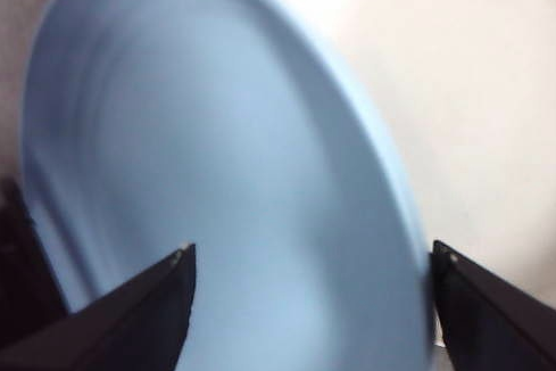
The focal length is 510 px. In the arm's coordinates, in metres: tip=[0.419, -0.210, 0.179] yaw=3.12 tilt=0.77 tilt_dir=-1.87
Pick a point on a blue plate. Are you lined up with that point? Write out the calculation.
Blue plate: pixel (189, 117)
Going straight down, the gripper lands at: (275, 285)
Error right in the picture ≈ -0.034 m
Error up in the picture ≈ 0.058 m
Picture right, in the arm's axes = (cos(yaw), sin(yaw)) = (cos(3.12), sin(3.12)) = (-1.000, 0.022)
Picture up, in the arm's axes = (-sin(yaw), cos(yaw)) = (-0.022, -1.000)
Move = error right × picture right + error up × picture up = -0.034 × (-1.000, 0.022) + 0.058 × (-0.022, -1.000) = (0.033, -0.059) m
Goal = tip + move = (0.419, -0.210) + (0.033, -0.059) = (0.452, -0.269) m
Length of the move = √(0.033² + (-0.059)²) = 0.068 m
Lined up (within 0.02 m)? 0.068 ≥ 0.02, so no
